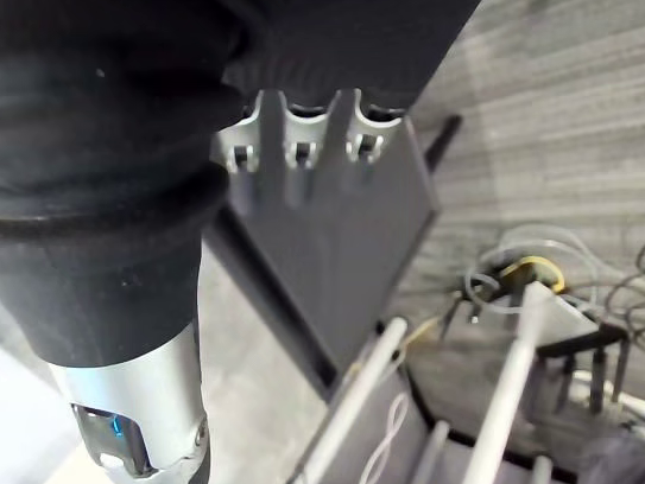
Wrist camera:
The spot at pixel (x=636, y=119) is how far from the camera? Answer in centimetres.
55.9 cm.
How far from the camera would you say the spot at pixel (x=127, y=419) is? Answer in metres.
0.067 m.
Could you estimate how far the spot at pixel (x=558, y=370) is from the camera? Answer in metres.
0.969 m.
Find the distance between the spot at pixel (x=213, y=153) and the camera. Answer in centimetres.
16.9 cm.
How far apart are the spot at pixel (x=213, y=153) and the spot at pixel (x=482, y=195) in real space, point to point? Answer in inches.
27.8 in.
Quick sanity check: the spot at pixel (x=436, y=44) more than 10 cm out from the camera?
No.
